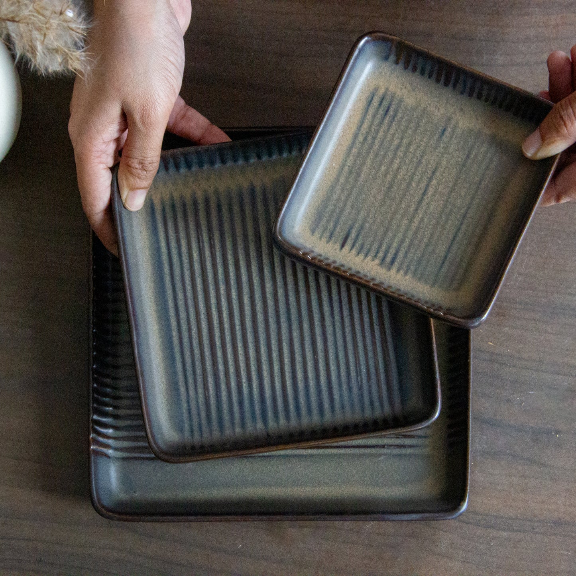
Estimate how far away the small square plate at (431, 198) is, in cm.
49.4
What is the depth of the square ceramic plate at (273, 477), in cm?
53.6
